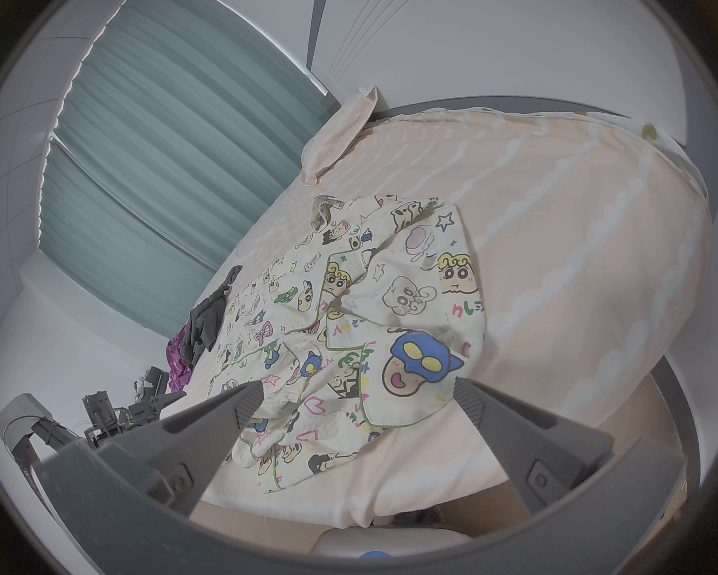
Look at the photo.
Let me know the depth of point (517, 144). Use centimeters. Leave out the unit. 18.6
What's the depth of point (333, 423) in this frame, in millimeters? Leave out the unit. 162
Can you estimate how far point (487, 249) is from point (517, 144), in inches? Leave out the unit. 6.8
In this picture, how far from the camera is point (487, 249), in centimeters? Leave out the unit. 16.5
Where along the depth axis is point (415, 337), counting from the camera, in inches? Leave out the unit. 5.2
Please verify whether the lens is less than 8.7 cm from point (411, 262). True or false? False.
